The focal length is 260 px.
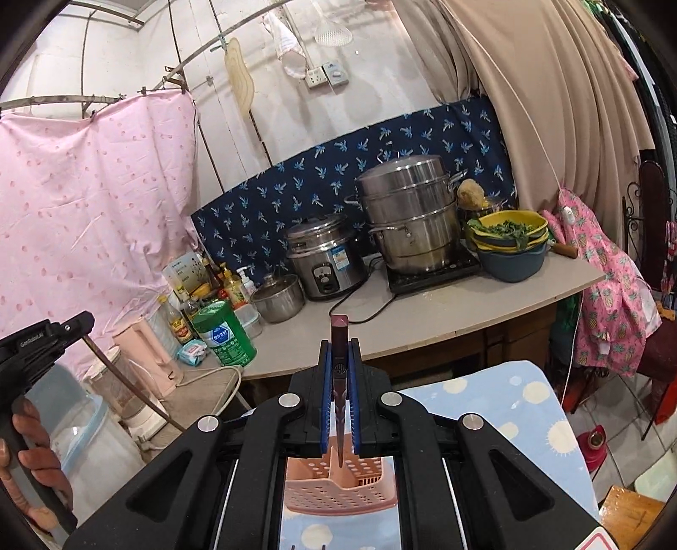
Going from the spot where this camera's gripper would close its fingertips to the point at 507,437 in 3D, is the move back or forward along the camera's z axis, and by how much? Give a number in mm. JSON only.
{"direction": "forward", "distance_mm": 166}

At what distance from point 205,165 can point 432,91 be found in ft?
3.749

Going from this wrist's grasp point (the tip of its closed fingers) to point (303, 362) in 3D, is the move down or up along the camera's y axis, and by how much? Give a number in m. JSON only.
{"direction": "down", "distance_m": 0.161}

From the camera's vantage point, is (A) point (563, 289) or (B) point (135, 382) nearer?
(A) point (563, 289)

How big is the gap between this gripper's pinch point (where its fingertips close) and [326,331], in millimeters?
621

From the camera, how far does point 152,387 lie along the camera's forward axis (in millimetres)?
572

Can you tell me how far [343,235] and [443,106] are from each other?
677mm

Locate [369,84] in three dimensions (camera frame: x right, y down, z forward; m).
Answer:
(0.129, -0.877, 0.901)

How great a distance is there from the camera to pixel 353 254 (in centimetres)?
88.8

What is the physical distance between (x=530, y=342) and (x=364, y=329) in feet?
1.831

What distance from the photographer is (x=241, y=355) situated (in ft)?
2.276

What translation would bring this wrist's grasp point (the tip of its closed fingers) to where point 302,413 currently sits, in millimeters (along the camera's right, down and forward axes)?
(-12, 2, -58)

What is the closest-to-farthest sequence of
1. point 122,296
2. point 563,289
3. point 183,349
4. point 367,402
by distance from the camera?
point 367,402 < point 563,289 < point 122,296 < point 183,349

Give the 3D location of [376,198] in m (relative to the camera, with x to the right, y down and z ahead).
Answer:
(0.098, -0.233, 0.679)

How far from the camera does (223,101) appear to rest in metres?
0.959

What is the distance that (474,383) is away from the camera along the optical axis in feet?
1.396

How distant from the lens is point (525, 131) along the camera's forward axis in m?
0.665

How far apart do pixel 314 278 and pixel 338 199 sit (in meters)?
0.363

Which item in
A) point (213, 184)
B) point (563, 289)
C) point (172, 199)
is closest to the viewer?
point (563, 289)

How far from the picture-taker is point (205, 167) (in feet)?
3.640

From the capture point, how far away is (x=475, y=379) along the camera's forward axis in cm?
43.4

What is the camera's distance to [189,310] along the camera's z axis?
36.04 inches

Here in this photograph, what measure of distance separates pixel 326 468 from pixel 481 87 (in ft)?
4.281

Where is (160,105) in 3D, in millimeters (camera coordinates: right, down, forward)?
(-829, -825, 782)

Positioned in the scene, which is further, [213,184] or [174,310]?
[213,184]

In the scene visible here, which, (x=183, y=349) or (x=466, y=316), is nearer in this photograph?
(x=466, y=316)

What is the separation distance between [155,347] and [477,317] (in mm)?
851
